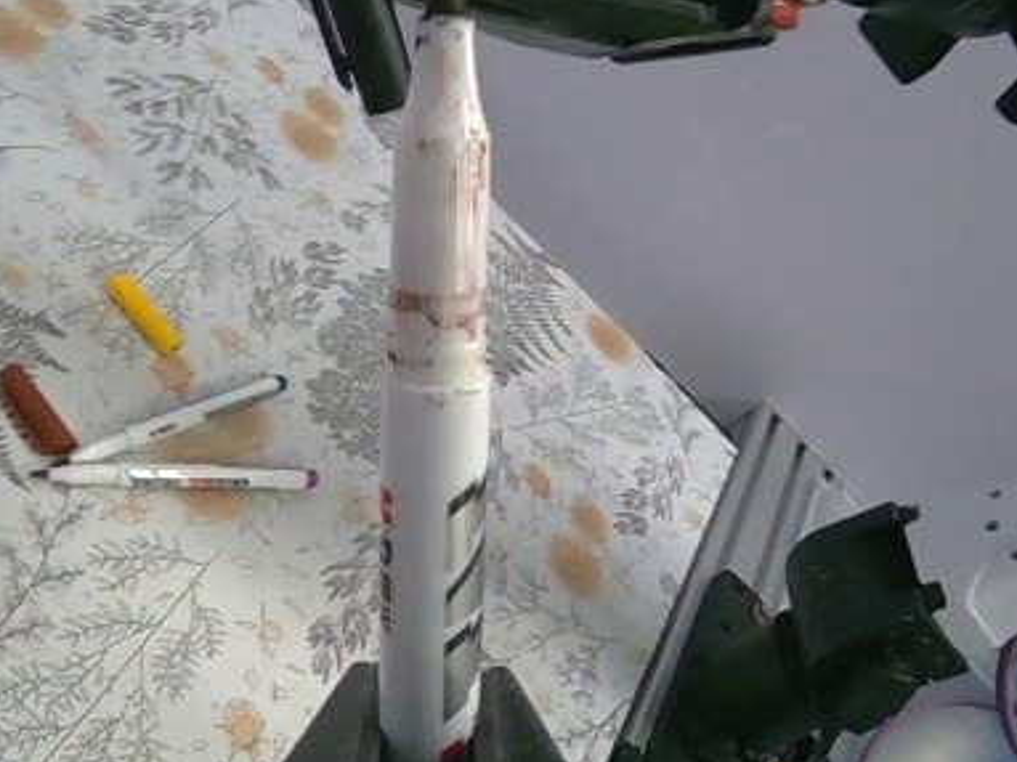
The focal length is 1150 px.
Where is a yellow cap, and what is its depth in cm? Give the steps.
Location: (126, 293)
Edge pixels: (113, 276), (173, 351)
Size in pixels = sqrt((173 - 113)^2 + (351 - 276)^2) = 96 px
True size: about 4.3 cm
Distance = focal length * true size / size in pixels = 1150 * 4.3 / 96 = 51.5 cm
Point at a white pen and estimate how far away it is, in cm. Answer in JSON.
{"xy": [439, 195], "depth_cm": 9.1}
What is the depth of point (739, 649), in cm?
60.2
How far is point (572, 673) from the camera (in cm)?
58.1
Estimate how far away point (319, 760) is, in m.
0.104
